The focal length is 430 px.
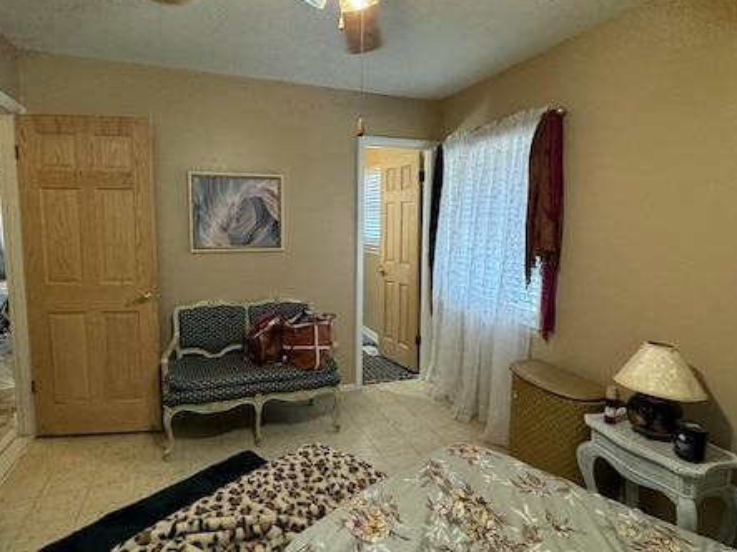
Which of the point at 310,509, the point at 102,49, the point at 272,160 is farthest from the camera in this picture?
the point at 272,160

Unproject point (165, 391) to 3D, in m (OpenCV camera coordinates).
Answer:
(-1.28, 0.72, 2.64)

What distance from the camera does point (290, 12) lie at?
2.09 metres

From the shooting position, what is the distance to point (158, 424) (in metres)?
2.91

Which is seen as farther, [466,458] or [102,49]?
[102,49]

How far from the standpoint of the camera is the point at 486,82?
3.12 m

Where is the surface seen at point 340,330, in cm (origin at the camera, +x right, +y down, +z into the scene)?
(-25, 45, 363)

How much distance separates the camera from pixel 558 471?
2.26 m

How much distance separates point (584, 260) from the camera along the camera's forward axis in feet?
8.03

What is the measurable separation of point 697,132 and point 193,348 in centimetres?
313

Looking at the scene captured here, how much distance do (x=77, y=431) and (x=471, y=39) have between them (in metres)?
3.51

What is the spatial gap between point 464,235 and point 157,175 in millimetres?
2293

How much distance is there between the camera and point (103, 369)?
2.79 meters

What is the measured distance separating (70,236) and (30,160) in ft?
1.71

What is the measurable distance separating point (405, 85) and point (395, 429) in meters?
2.58

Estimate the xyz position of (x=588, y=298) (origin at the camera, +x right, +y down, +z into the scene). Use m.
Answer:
(1.21, 0.12, 2.44)

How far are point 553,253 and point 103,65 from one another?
123 inches

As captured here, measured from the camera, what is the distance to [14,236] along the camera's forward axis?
2595mm

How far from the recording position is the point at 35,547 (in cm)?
189

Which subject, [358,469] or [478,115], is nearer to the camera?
[358,469]

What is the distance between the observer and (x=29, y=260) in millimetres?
2610

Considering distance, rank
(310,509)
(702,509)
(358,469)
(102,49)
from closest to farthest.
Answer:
1. (310,509)
2. (358,469)
3. (702,509)
4. (102,49)

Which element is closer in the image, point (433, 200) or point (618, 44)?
point (618, 44)
